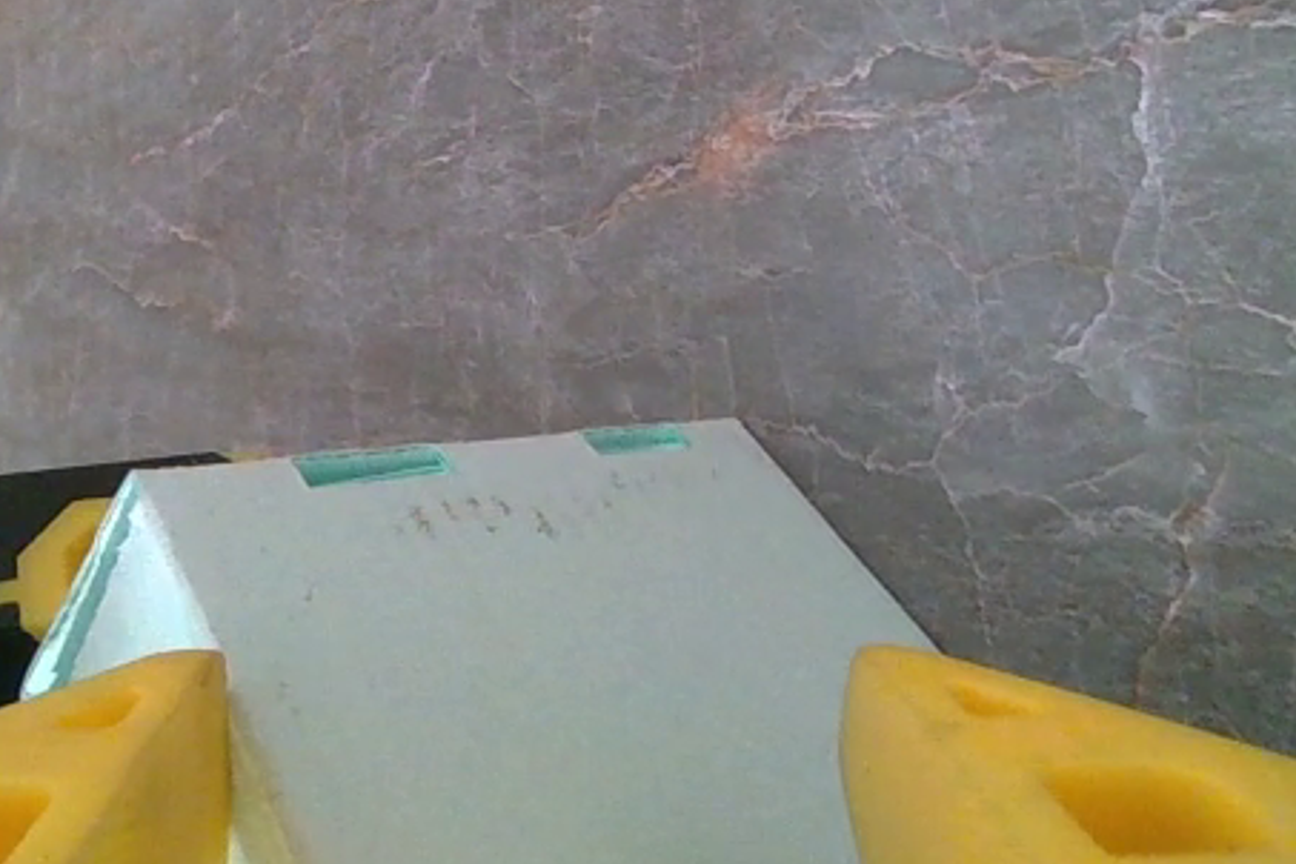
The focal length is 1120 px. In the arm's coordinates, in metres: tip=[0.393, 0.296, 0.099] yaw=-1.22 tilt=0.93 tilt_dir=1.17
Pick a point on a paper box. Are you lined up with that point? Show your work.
Paper box: at (530, 690)
Spot straight below the gripper: (969, 592)
Error right in the picture ≈ -0.011 m
Error up in the picture ≈ -0.003 m
Picture right, in the arm's axes = (cos(yaw), sin(yaw)) = (cos(-1.22), sin(-1.22)) = (0.344, -0.939)
Picture up, in the arm's axes = (-sin(yaw), cos(yaw)) = (0.939, 0.344)
Move = error right × picture right + error up × picture up = -0.011 × (0.344, -0.939) + (-0.003) × (0.939, 0.344) = (-0.007, 0.009) m
Target = tip + move = (0.393, 0.296) + (-0.007, 0.009) = (0.386, 0.305) m
Distance to move = √((-0.007)² + 0.009²) = 0.011 m
Lined up (within 0.02 m)? 0.011 < 0.02, so yes
